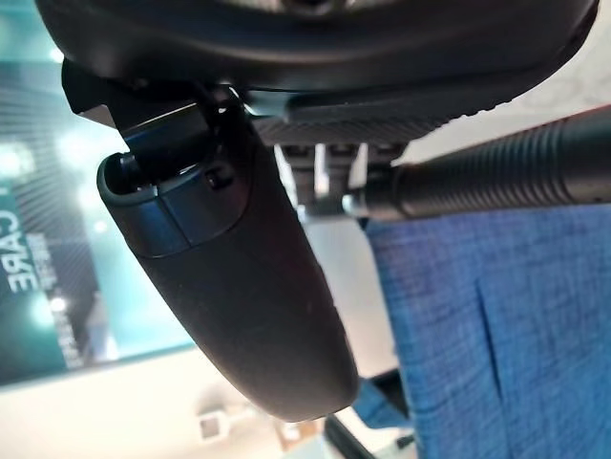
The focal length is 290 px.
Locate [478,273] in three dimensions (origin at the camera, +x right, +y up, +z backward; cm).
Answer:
(17.5, -3.5, -28.8)

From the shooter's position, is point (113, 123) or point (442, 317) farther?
point (442, 317)

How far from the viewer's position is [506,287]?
29.8 centimetres

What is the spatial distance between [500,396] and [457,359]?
0.213 feet

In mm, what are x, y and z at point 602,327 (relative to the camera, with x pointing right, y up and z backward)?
(368, -111, -348)

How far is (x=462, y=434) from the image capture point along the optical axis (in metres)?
0.242

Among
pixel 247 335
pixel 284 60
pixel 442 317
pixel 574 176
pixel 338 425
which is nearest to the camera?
pixel 284 60

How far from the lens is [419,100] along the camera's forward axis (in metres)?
0.060

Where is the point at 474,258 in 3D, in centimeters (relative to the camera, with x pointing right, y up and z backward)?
(17.2, -2.1, -28.9)

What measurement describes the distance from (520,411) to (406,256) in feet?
0.638

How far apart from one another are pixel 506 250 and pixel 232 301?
33.2 centimetres

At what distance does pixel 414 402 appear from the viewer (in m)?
0.227

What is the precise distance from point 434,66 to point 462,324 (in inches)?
10.79

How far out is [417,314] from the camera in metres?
0.250

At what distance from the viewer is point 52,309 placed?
76.1 cm

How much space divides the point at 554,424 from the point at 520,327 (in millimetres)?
111

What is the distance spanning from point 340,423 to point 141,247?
2.152 ft

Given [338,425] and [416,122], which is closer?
[416,122]

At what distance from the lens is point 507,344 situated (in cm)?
28.4

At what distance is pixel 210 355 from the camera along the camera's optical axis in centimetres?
7.3

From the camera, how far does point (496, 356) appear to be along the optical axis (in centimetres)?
27.7

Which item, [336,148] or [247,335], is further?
[336,148]

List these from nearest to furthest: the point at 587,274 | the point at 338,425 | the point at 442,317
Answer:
the point at 442,317, the point at 587,274, the point at 338,425
